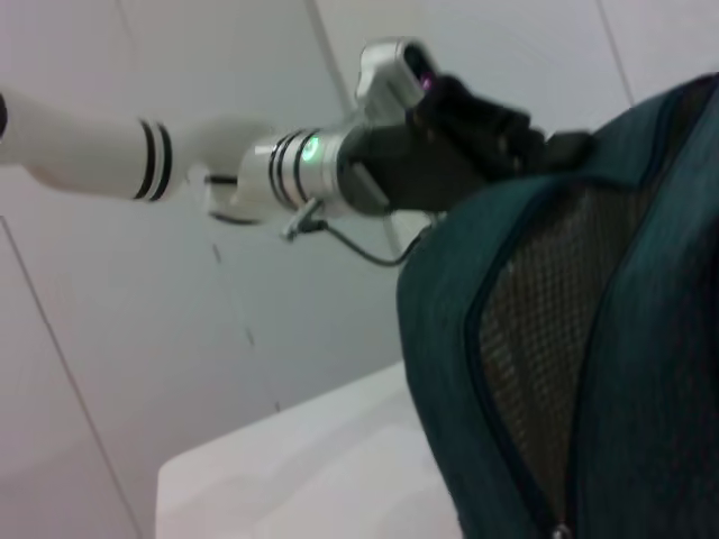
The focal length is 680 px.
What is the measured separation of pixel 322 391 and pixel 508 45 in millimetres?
822

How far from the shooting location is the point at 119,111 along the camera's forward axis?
1277 mm

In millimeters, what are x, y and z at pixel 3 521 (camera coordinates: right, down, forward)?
(-681, 468, 1284)

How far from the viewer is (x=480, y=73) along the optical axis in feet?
2.94

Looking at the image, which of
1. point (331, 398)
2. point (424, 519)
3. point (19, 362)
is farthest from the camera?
point (19, 362)

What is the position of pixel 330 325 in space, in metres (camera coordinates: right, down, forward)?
(-0.075, 0.109, 1.402)

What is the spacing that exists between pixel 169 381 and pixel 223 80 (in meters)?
0.59

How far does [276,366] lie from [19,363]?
47.2cm

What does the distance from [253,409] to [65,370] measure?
1.179ft

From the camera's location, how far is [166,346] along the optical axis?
4.361 ft

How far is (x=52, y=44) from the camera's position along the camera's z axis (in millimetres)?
1244

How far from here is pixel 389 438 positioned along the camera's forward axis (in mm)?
577

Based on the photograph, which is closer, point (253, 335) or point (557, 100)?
point (557, 100)

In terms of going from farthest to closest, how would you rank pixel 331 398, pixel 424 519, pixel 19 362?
pixel 19 362, pixel 331 398, pixel 424 519

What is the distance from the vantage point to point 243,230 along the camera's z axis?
1.35 meters

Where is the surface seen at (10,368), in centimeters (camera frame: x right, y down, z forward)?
(-65.6, 17.8, 126.5)

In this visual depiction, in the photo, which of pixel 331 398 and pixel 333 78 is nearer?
pixel 331 398

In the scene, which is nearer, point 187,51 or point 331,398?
point 331,398

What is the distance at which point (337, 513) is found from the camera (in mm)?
465

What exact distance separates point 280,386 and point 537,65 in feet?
2.79

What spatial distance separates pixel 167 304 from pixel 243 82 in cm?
45.6

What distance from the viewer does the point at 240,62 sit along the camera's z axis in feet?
4.34

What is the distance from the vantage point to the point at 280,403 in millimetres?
1384
